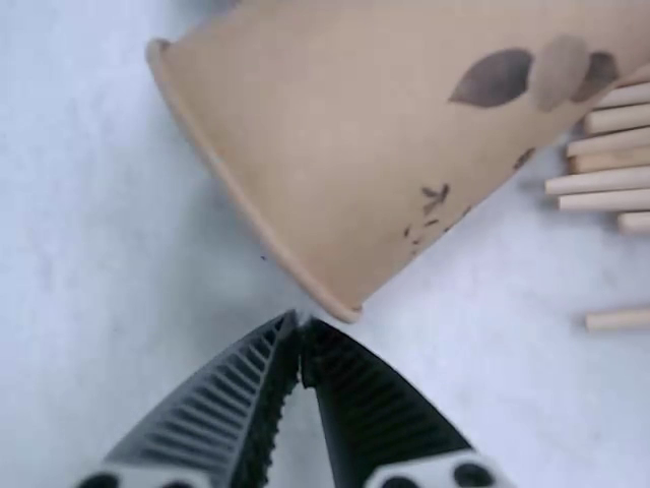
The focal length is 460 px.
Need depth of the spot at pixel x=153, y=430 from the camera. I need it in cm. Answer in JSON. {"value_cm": 9.0}
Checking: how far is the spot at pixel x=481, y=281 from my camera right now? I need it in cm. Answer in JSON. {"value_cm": 12.1}
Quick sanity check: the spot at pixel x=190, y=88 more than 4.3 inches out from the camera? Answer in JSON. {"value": false}
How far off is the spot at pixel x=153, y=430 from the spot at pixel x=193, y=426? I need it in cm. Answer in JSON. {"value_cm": 0.8}
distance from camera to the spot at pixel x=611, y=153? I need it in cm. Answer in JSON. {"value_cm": 10.9}
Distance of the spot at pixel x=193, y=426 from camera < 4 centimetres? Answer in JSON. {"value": false}
